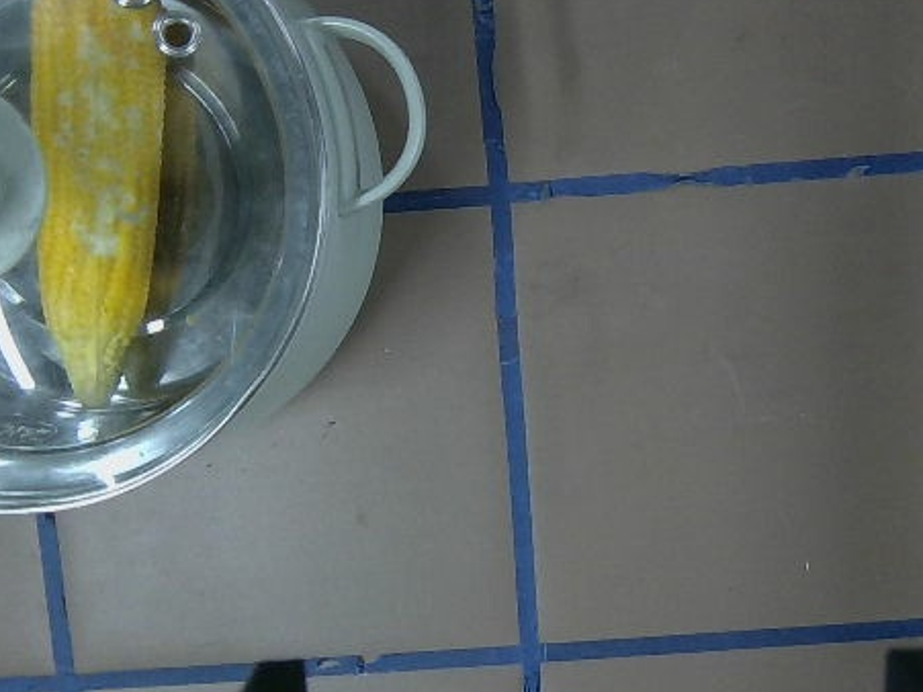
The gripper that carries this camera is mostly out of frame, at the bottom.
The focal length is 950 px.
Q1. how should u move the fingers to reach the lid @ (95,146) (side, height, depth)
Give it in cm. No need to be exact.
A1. 18 centimetres to the left, then 11 centimetres up, then 23 centimetres forward

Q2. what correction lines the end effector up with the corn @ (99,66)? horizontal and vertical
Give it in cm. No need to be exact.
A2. 18 centimetres to the left, then 14 centimetres up

